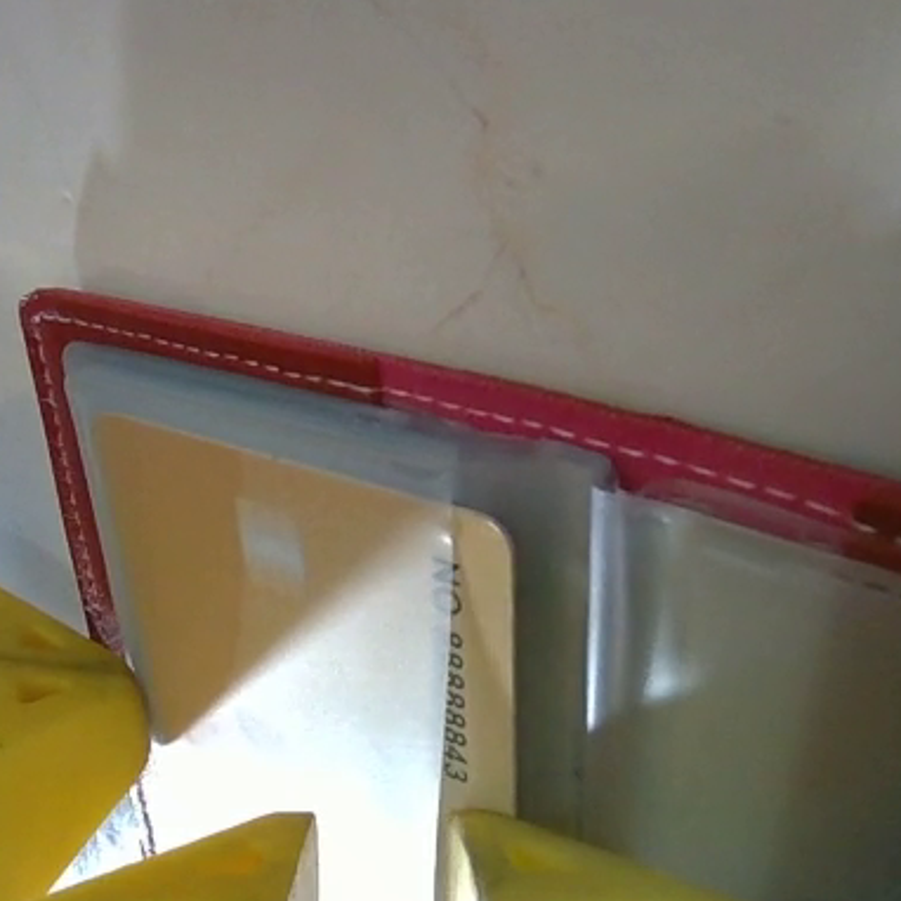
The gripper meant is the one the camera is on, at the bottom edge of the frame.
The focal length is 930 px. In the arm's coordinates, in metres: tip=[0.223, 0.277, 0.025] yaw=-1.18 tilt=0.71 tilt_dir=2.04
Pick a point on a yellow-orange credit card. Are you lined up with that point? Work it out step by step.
Yellow-orange credit card: pixel (310, 597)
Going straight down, the gripper lands at: (424, 823)
Gap right in the image: about -0.015 m
Gap up in the image: about 0.022 m
Image right, in the arm's axes = (cos(yaw), sin(yaw)) = (cos(-1.18), sin(-1.18)) = (0.381, -0.925)
Image up, in the arm's axes = (-sin(yaw), cos(yaw)) = (0.925, 0.381)
Move = gap right * image right + gap up * image up = -0.015 * (0.381, -0.925) + 0.022 * (0.925, 0.381) = (0.015, 0.022) m
Target = tip + move = (0.223, 0.277) + (0.015, 0.022) = (0.238, 0.299) m
Distance to move = sqrt(0.015^2 + 0.022^2) = 0.027 m
Lined up (within 0.02 m)? 0.027 >= 0.02, so no
